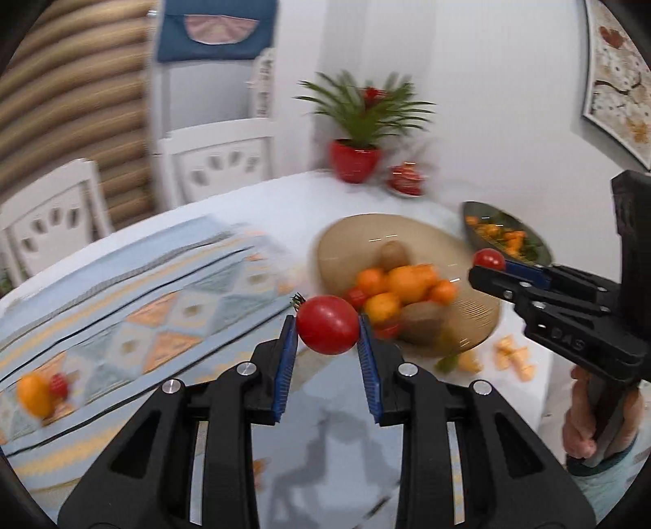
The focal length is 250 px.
Query: What's the camera's distance to the surface at (x=357, y=331)? A rough figure will do.
Result: 0.11m
Query: Say the depth of the surface at (x=350, y=151). A rough figure will do.
Result: 0.64m
Query: How much larger is the depth of the surface at (x=403, y=158) than that of the surface at (x=395, y=240)? A rough figure will do.
Result: 0.30m
